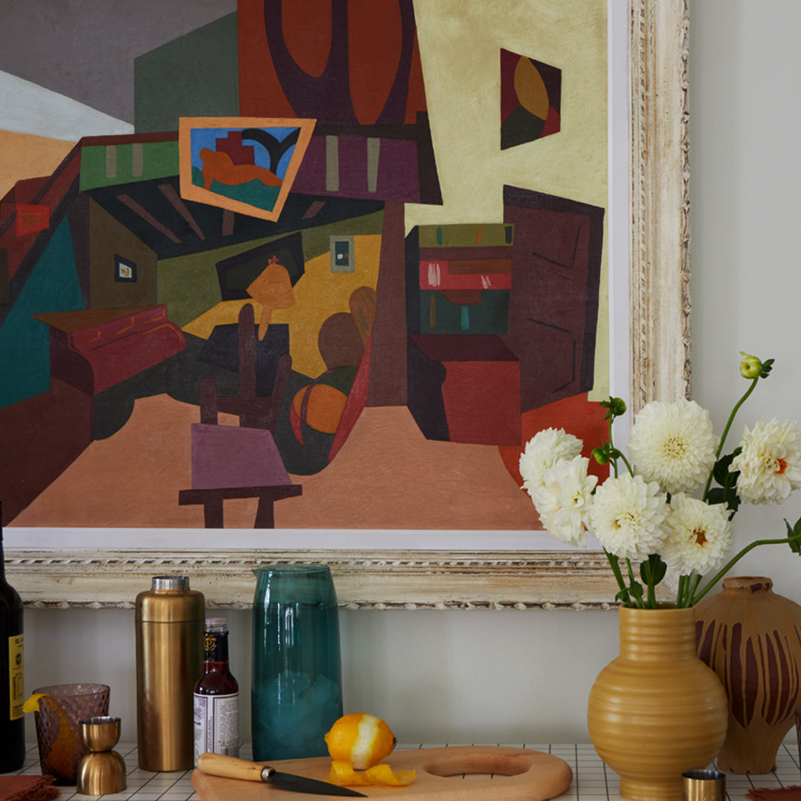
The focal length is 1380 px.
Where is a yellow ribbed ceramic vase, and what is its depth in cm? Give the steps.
Pixel: (656, 706)
Edges: (654, 800), (658, 610)
Size in the image = sqrt((658 - 654)^2 + (800 - 610)^2) = 190 px
Real size ≈ 19.7 cm
Depth = focal length * real size / size in the image = 1380 * 19.7 / 190 = 143.1 cm
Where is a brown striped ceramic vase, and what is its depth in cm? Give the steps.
Pixel: (760, 667)
Edges: (754, 576), (767, 772)
Size in the image = sqrt((767 - 754)^2 + (772 - 576)^2) = 196 px
Real size ≈ 21.3 cm
Depth = focal length * real size / size in the image = 1380 * 21.3 / 196 = 150.0 cm
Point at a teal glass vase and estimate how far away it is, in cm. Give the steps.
Pixel: (295, 661)
Edges: (291, 757), (298, 564)
Size in the image = sqrt((298 - 291)^2 + (757 - 564)^2) = 193 px
Real size ≈ 21.9 cm
Depth = focal length * real size / size in the image = 1380 * 21.9 / 193 = 156.6 cm
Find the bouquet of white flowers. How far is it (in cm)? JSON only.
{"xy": [666, 492], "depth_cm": 144.1}
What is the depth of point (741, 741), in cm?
151.2
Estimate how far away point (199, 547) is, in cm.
167.2
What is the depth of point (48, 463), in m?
1.688
